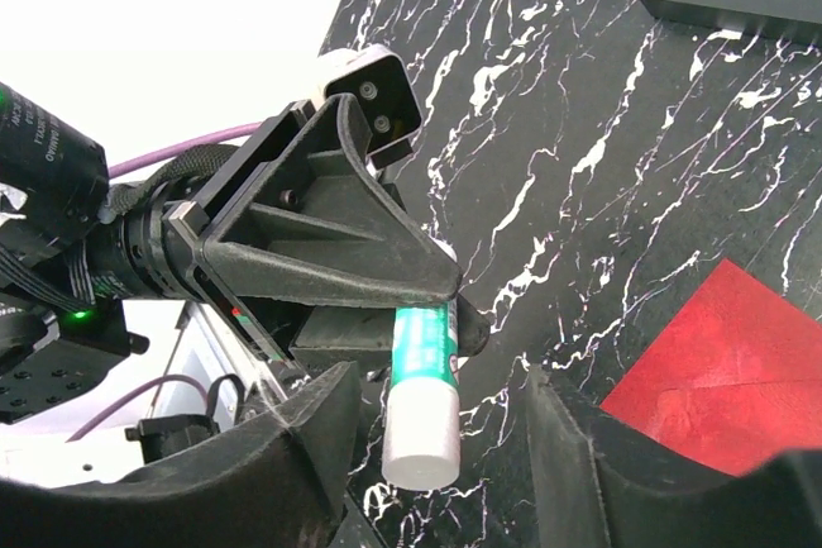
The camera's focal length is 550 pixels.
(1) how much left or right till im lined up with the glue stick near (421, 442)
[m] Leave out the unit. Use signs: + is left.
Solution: 0.004
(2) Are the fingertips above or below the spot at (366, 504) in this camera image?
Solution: Above
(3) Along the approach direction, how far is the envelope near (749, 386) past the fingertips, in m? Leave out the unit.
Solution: 0.070
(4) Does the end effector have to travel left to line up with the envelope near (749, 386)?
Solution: Nope
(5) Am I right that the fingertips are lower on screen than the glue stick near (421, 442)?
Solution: Nope
